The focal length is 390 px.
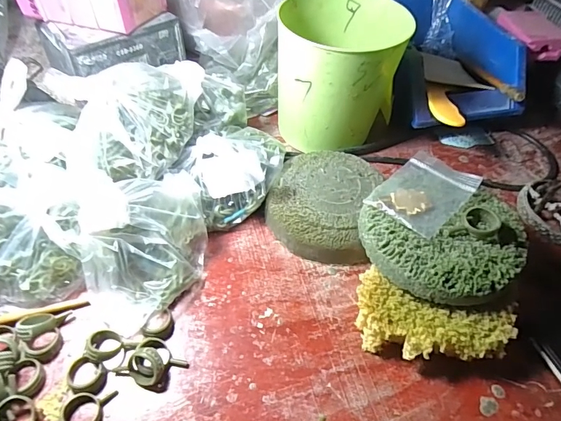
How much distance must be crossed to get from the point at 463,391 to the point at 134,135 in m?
0.293

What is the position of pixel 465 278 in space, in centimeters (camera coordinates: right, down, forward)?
(11.3, 4.2, 25.3)

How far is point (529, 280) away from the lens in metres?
0.324

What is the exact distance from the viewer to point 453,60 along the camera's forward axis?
480mm

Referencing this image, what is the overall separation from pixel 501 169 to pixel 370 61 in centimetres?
18.9

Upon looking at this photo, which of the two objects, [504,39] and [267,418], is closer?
[267,418]

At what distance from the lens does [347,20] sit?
396mm

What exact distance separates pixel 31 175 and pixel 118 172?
0.072m

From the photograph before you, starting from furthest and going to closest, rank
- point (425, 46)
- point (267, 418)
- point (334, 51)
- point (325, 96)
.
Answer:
point (425, 46), point (325, 96), point (334, 51), point (267, 418)

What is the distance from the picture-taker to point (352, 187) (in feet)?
1.076

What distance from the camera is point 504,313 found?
0.866 ft

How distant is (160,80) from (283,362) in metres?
0.233

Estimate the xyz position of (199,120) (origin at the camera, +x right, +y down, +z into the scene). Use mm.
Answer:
(-74, -81, 348)

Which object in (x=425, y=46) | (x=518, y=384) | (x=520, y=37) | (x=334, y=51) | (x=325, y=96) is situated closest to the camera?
(x=518, y=384)

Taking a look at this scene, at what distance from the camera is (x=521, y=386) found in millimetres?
272

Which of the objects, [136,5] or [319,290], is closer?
[319,290]

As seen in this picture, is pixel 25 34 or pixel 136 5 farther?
pixel 25 34

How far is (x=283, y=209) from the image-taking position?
1.035 ft

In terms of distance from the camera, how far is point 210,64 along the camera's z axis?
0.449 meters

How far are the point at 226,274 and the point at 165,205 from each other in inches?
2.89

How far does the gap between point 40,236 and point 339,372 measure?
0.750ft

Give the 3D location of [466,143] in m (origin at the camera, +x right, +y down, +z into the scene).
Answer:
(0.193, -0.070, 0.427)

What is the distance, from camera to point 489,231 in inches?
10.28
